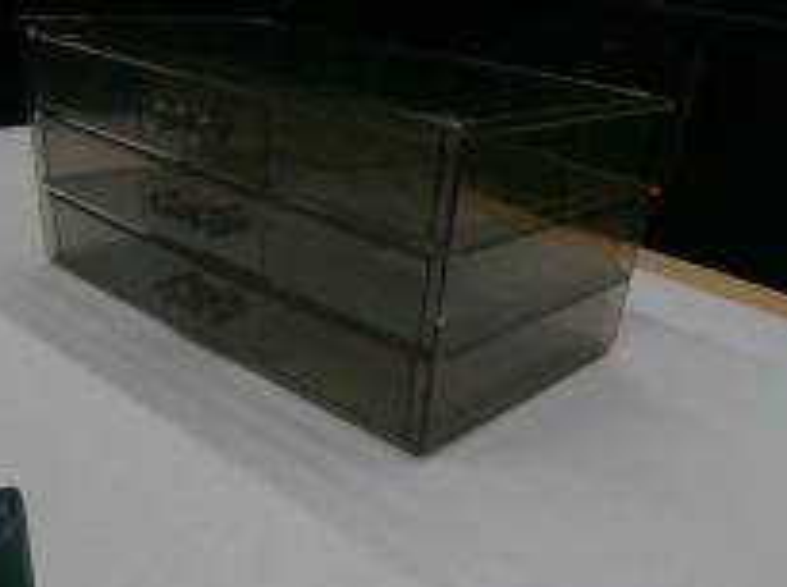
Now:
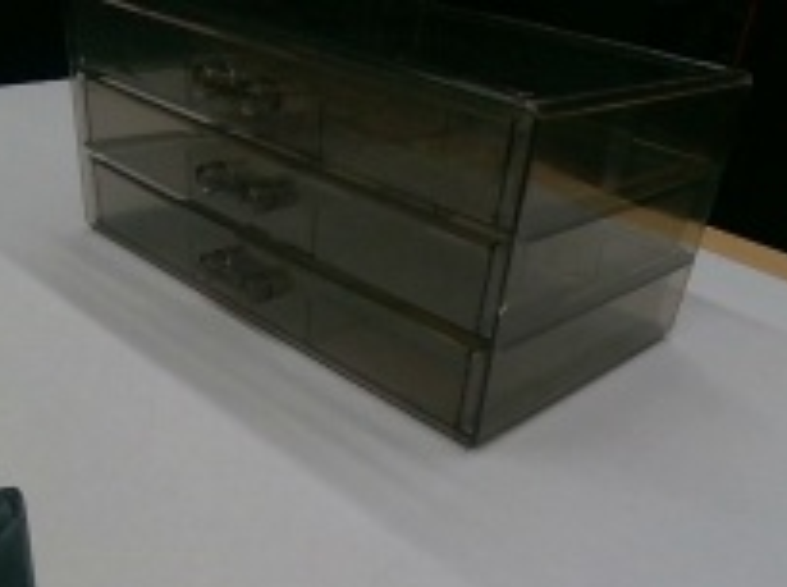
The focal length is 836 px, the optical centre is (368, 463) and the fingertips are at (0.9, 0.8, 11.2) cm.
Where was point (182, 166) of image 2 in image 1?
[137, 198]
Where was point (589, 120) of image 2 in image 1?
[518, 143]
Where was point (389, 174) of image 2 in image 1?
[332, 197]
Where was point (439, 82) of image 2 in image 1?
[376, 107]
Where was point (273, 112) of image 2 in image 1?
[221, 141]
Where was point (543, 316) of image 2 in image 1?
[483, 328]
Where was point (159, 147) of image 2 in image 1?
[117, 182]
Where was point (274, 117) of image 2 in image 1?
[223, 146]
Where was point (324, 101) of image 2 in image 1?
[270, 130]
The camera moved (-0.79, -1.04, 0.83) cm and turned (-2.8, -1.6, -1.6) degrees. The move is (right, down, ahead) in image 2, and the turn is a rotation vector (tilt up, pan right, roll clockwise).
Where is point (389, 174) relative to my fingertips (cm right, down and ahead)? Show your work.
Same point in image 1: (332, 197)
Lens distortion: small
Without the rotation = (332, 197) rotated by (2.8, 1.6, 1.6) degrees = (363, 151)
Disparity in x = 363 - 389 = -26 px
Pixels from centre = 363 - 368 = -5 px
Depth = (focal length * move right - pixels from centre * move ahead) / disparity = (836 * (-0.79) - (-5) * 0.83) / (-26) = (-660.44 - (-4.15)) / (-26) = -656.29 / (-26) = 25.2 cm
Right of the camera = (x - centre x) * depth / focal length = (389 - 368) * 25.2 / 836 = 0.6 cm
Down from the camera = (y - centre y) * depth / focal length = (174 - 463) * 25.2 / 836 = -8.7 cm
Offset = (right, down, depth) - fingertips = (0.6, -8.7, 25.2) - (0.9, 0.8, 11.2) = (-0.3, -9.5, 14.0) cm
Between the fingers? no
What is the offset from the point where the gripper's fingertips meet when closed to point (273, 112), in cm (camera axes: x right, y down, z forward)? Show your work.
Same point in image 1: (221, 141)
Lens distortion: small
Without the rotation = (221, 141) rotated by (2.8, 1.6, 1.6) degrees = (252, 91)
Disparity in x = 252 - 273 = -21 px
Pixels from centre = 252 - 368 = -116 px
Depth = (focal length * move right - pixels from centre * move ahead) / disparity = (836 * (-0.79) - (-116) * 0.83) / (-21) = (-660.44 - (-96.28)) / (-21) = -564.16 / (-21) = 26.9 cm
Right of the camera = (x - centre x) * depth / focal length = (273 - 368) * 26.9 / 836 = -3.1 cm
Down from the camera = (y - centre y) * depth / focal length = (112 - 463) * 26.9 / 836 = -11.3 cm
Offset = (right, down, depth) - fingertips = (-3.1, -11.3, 26.9) - (0.9, 0.8, 11.2) = (-4.0, -12.1, 15.7) cm
Between the fingers? no
